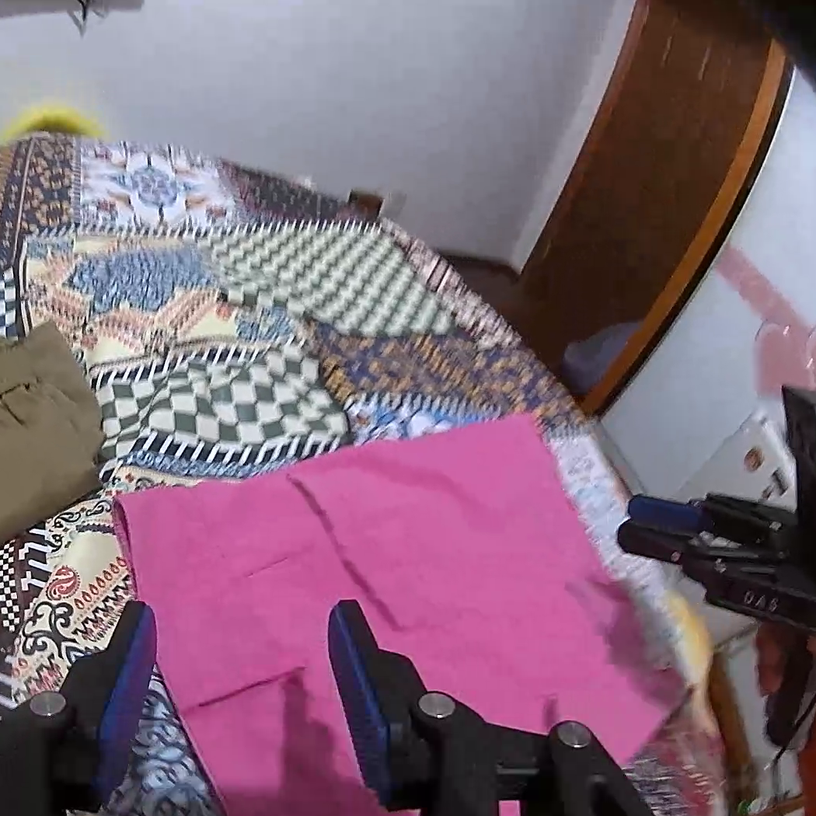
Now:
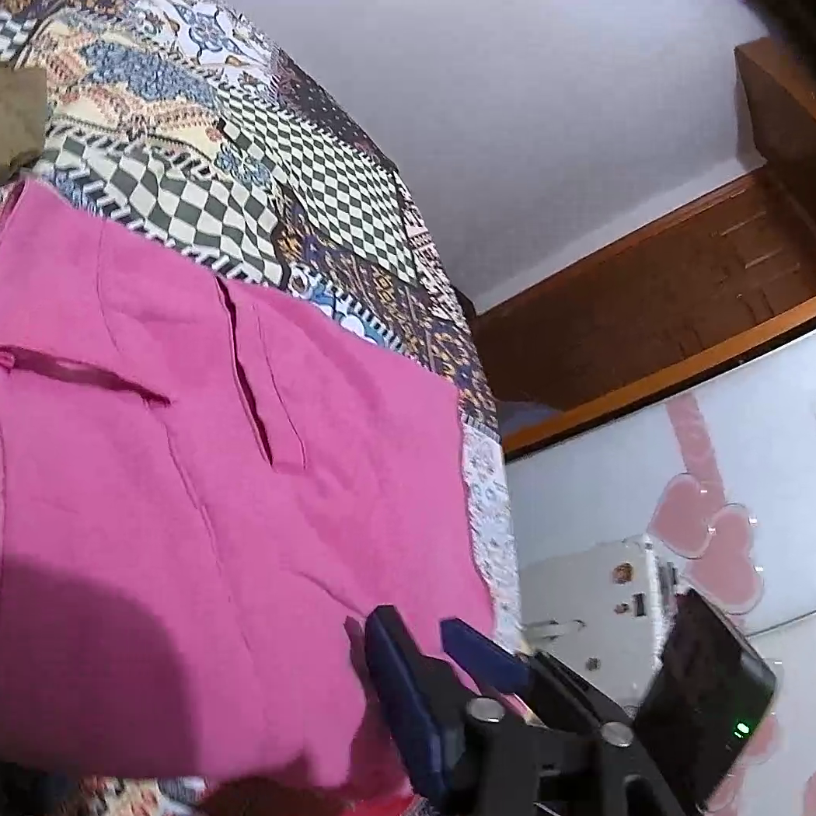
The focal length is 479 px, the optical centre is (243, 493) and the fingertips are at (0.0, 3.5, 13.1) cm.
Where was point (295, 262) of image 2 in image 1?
[349, 397]
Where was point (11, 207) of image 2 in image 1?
[124, 519]
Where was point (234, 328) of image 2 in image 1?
[331, 529]
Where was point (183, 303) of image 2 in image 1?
[286, 534]
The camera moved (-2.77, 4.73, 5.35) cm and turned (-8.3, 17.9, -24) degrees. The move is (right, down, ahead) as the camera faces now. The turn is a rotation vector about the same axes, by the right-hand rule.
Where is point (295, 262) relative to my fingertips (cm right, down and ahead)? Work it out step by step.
Same point in image 1: (349, 397)
Lens distortion: too large to triangulate
Estimated depth ≈ 28.3 cm
Right of the camera ≈ 3.4 cm
Down from the camera ≈ -15.0 cm
From the fingertips = (right, down, depth) - fingertips = (3.4, -15.0, 28.3) - (0.0, 3.5, 13.1) = (3.4, -18.5, 15.2) cm
Between the fingers? no
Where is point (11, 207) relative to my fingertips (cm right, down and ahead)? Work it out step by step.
Same point in image 1: (124, 519)
Lens distortion: too large to triangulate
Estimated depth ≈ 13.2 cm
Right of the camera ≈ -8.2 cm
Down from the camera ≈ -10.1 cm
From the fingertips = (right, down, depth) - fingertips = (-8.2, -10.1, 13.2) - (0.0, 3.5, 13.1) = (-8.2, -13.6, 0.1) cm
Between the fingers? no
